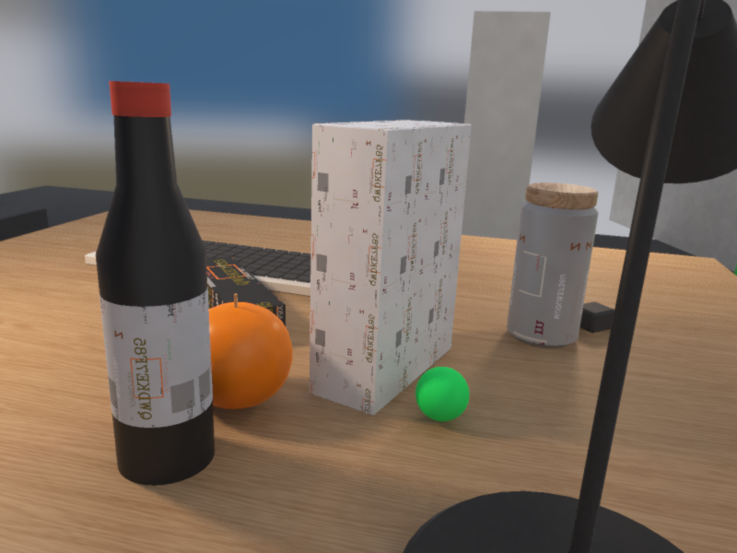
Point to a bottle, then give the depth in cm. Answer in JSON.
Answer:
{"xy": [154, 300], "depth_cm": 31.6}

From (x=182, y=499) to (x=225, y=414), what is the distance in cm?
9.4

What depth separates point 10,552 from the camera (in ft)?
0.973

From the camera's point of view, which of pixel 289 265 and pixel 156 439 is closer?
pixel 156 439

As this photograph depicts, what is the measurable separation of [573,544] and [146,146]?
0.921 feet

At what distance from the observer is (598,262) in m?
0.880

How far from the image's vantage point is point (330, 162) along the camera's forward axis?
0.401 meters

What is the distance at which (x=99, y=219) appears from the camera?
3.313 ft

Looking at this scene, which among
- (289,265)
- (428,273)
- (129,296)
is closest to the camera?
(129,296)

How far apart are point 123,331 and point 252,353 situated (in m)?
0.102

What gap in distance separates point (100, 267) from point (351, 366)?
0.191 meters

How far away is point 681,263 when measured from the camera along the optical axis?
0.895 m

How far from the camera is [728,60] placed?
362 mm

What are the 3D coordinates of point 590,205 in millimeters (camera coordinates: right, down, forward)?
(202, -64, 529)

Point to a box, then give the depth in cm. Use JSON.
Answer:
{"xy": [383, 254], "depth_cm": 40.0}

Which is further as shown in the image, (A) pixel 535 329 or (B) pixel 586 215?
(A) pixel 535 329

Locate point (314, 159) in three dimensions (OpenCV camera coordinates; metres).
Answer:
(-0.038, -0.082, 0.407)

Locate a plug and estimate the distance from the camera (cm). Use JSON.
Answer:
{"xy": [596, 317], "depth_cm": 60.1}

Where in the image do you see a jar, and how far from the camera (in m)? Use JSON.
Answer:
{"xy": [552, 264], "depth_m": 0.537}

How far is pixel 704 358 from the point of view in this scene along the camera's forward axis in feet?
1.834

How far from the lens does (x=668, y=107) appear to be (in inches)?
8.85
